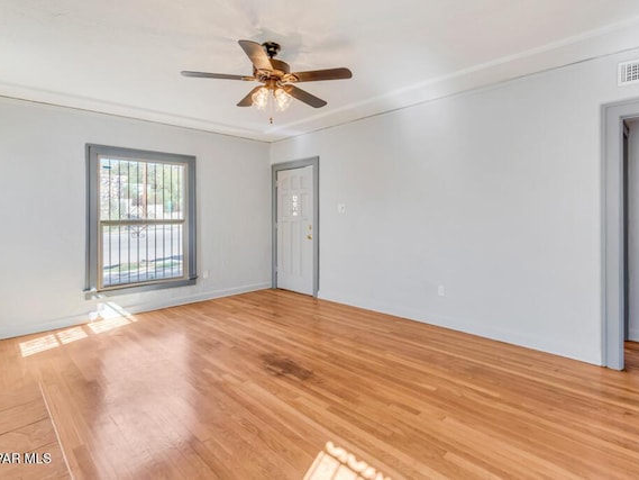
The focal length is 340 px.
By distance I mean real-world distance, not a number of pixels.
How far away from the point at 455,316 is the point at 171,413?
3050mm

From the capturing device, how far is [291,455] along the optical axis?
1915mm

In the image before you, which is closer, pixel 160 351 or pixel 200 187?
pixel 160 351

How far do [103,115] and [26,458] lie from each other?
405 cm

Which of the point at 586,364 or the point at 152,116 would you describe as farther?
the point at 152,116

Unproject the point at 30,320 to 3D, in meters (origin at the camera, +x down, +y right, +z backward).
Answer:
(0.95, -3.38, -4.12)

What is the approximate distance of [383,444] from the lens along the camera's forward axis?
1982mm

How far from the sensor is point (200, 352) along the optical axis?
135 inches

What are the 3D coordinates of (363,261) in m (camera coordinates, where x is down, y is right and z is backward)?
(0.31, 0.64, -4.92)

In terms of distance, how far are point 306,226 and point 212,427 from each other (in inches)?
154

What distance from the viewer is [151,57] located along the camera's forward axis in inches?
122

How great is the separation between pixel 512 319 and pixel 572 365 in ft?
2.14

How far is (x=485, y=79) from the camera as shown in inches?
134

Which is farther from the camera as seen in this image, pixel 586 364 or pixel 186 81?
pixel 186 81

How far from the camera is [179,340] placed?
379 cm

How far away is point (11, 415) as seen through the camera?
2.38 metres

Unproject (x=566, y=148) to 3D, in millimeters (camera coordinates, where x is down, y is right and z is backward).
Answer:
(-847, 2302, -3101)

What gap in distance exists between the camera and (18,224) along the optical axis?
4024mm

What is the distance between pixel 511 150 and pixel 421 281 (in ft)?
5.88

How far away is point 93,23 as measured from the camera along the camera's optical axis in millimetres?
2553

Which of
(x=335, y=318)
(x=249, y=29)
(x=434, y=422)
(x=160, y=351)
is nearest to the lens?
(x=434, y=422)

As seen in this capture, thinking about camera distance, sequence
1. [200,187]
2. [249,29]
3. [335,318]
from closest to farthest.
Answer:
[249,29], [335,318], [200,187]

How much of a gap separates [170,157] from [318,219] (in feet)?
7.92
